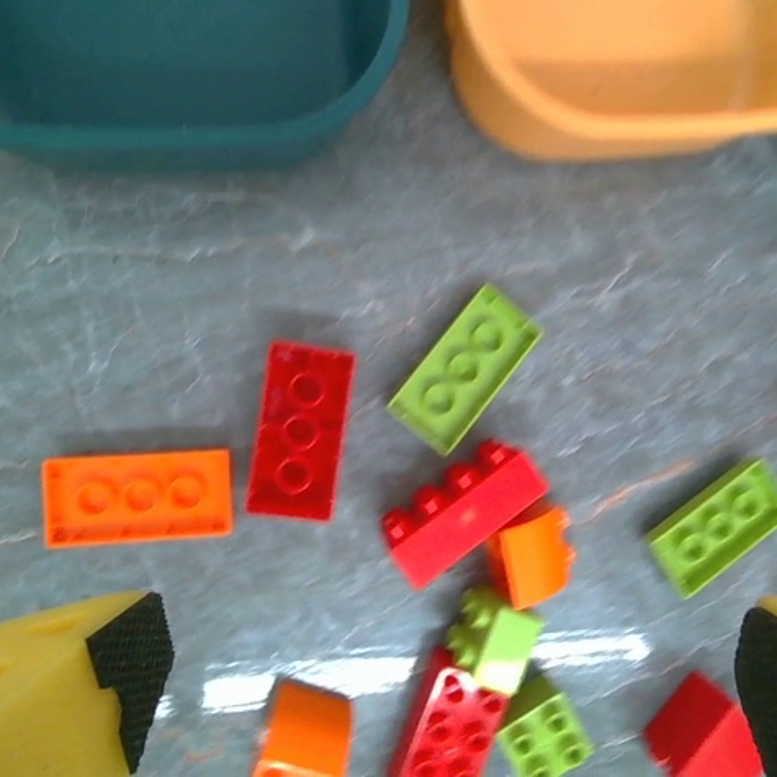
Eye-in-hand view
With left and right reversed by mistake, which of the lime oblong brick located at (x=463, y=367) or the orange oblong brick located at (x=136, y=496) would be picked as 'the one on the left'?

the lime oblong brick

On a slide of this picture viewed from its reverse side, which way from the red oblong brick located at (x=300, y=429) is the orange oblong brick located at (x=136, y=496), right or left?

right

